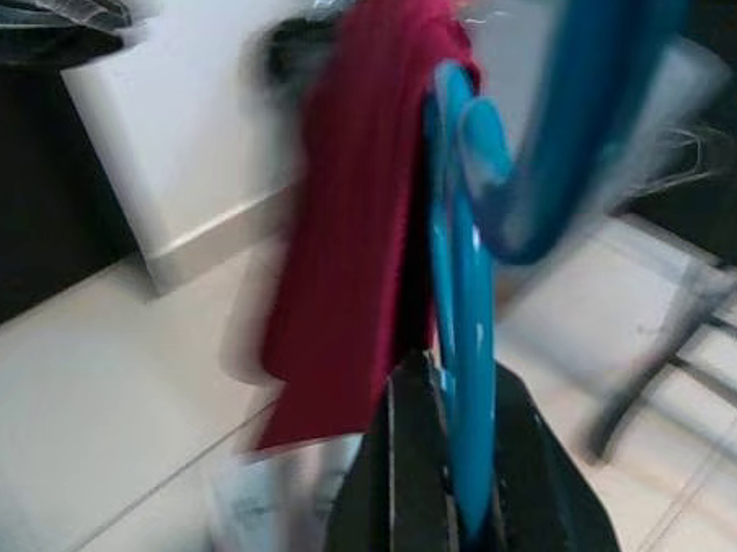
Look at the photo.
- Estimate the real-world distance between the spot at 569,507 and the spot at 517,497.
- 0.6 cm.
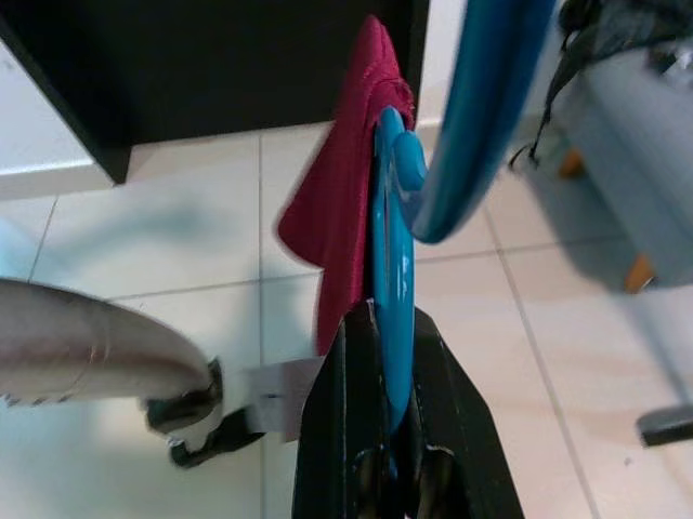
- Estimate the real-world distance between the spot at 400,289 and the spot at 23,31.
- 106.0 cm.
